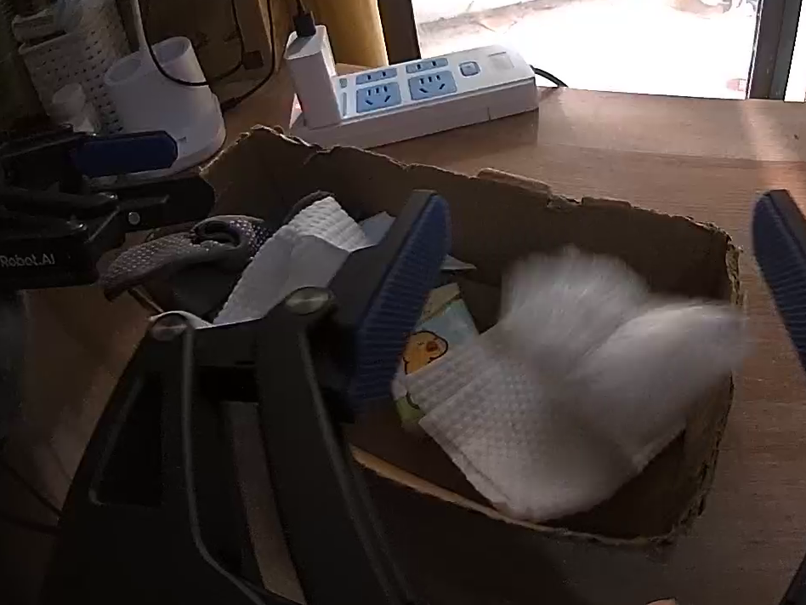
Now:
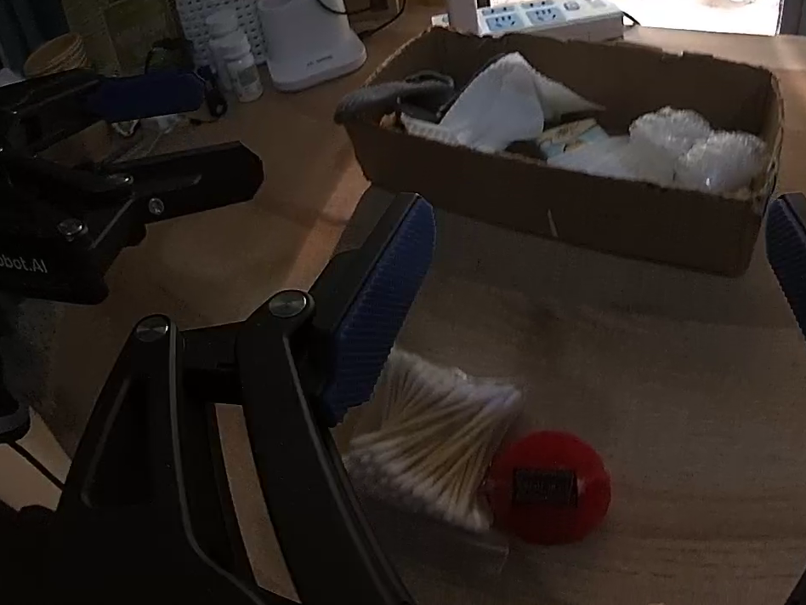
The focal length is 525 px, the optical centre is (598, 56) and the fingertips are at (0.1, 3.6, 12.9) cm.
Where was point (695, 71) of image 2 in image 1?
[605, 220]
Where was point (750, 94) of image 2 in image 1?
[694, 260]
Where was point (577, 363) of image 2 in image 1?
out of view
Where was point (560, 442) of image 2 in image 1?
out of view
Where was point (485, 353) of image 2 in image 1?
out of view
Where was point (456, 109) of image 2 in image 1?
[240, 294]
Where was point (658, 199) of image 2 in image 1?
[512, 531]
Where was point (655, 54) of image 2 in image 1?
[538, 197]
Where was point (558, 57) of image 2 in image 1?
[400, 190]
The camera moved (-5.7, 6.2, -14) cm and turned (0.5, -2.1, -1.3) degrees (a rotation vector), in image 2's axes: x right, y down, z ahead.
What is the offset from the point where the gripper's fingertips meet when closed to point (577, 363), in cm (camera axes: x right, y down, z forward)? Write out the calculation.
In image 1: out of view, so can't triangulate
Depth by eye ≈ 22.4 cm
Right of the camera ≈ -1.0 cm
Down from the camera ≈ 14.9 cm
From the fingertips = (right, down, depth) − fingertips = (-1.0, 14.9, 22.4) − (0.1, 3.6, 12.9) = (-1.1, 11.3, 9.5) cm
Between the fingers? no
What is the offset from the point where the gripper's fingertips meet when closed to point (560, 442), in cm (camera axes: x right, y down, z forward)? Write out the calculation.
In image 1: out of view, so can't triangulate
Depth by eye ≈ 16.5 cm
Right of the camera ≈ -1.5 cm
Down from the camera ≈ 15.2 cm
From the fingertips = (right, down, depth) − fingertips = (-1.5, 15.2, 16.5) − (0.1, 3.6, 12.9) = (-1.6, 11.6, 3.6) cm
Between the fingers? no
